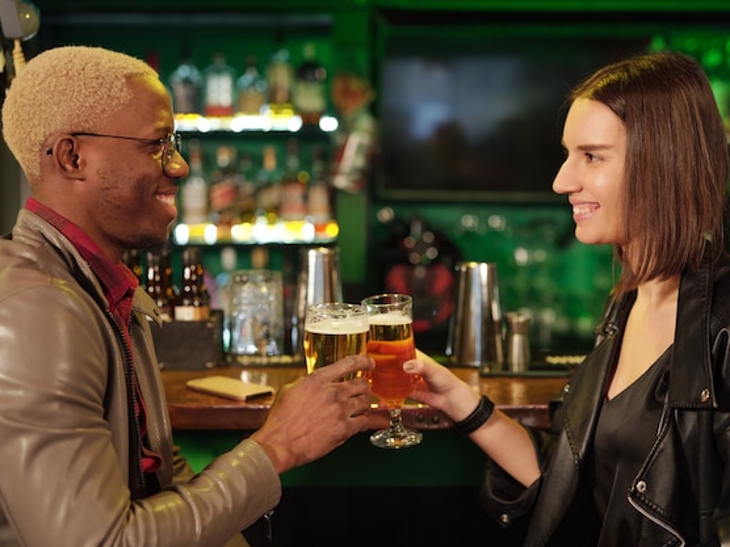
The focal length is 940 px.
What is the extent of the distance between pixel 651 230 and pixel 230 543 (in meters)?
1.04

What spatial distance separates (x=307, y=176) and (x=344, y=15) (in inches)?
36.8

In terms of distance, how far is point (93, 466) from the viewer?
1.33 m

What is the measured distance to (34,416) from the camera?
1313 mm

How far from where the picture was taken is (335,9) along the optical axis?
17.2 ft

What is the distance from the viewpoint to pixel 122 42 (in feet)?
18.5

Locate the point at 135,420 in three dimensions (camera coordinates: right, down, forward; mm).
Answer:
(-383, 246, 1576)

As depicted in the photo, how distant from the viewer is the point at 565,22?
5156 millimetres

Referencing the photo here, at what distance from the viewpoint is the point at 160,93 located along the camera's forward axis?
165 centimetres

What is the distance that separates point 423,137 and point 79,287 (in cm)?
416

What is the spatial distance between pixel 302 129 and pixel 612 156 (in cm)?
353

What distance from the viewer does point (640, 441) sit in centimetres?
174

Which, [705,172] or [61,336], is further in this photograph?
[705,172]

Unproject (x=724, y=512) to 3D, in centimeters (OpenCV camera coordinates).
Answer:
(61, 41, 160)

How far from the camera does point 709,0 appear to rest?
5.26m

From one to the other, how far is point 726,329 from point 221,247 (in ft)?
12.7

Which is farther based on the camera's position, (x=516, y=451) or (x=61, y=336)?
(x=516, y=451)

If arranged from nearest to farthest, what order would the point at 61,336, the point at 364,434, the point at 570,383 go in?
1. the point at 61,336
2. the point at 570,383
3. the point at 364,434

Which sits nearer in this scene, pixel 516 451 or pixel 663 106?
pixel 663 106

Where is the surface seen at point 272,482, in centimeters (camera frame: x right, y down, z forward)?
(-15, 34, 153)

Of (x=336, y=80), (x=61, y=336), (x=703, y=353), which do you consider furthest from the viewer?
(x=336, y=80)

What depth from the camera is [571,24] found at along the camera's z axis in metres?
5.16

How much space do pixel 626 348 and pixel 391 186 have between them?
11.9ft
